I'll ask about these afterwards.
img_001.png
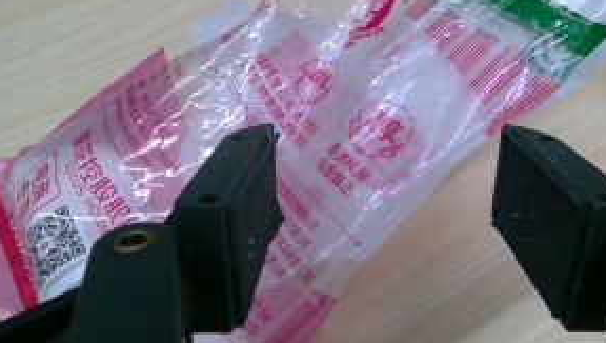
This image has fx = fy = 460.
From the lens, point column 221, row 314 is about 8.3 cm away.
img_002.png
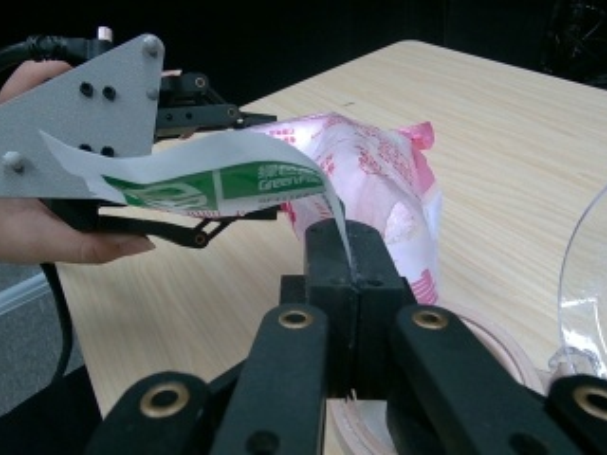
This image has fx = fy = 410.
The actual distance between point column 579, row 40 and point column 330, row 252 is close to 202.7 cm.
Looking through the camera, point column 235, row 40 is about 125.6 cm away.
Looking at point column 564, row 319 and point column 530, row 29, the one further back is point column 530, row 29.
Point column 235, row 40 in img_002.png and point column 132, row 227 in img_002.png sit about 120.2 cm from each other.
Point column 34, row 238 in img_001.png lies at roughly 16.3 cm from the camera.
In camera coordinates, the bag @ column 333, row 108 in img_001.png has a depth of 15.1 cm.
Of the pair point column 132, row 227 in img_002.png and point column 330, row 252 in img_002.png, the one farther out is point column 132, row 227 in img_002.png.
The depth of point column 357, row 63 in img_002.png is 62.7 cm.
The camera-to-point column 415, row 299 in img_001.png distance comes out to 16.8 cm.
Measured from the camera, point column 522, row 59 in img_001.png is 13.1 cm away.
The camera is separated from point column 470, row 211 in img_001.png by 18.6 cm.
